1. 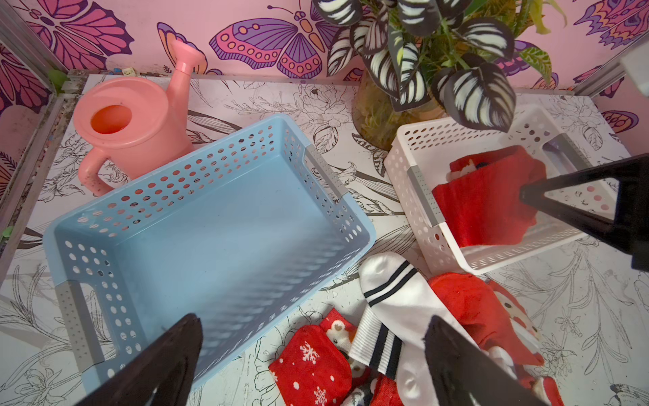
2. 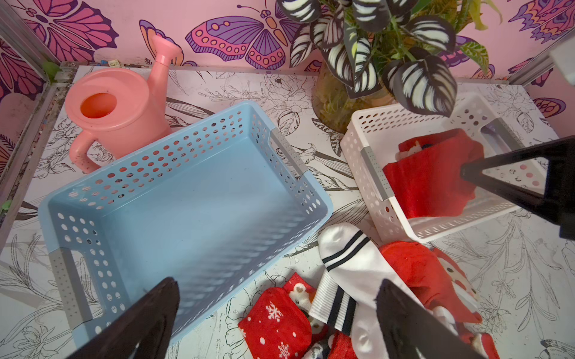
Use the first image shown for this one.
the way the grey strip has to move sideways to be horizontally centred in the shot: right.
